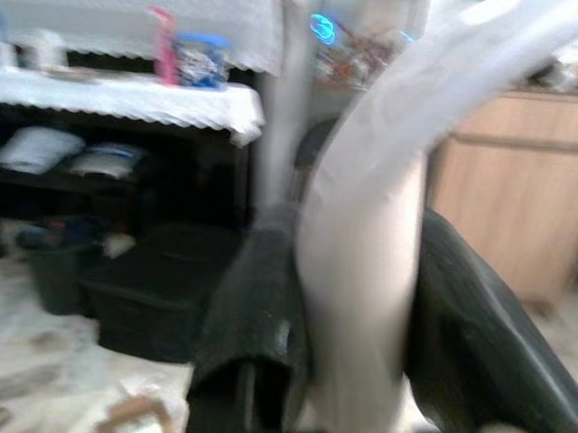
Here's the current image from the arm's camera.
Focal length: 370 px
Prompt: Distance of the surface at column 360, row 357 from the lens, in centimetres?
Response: 6.5 cm

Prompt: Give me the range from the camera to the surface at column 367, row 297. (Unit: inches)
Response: 2.4 in

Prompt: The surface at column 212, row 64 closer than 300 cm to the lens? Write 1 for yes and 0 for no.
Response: 1

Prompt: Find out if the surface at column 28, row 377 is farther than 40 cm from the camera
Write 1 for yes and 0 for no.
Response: 1

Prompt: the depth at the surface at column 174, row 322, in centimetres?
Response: 97.1 cm

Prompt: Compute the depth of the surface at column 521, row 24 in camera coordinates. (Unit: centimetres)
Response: 7.0 cm

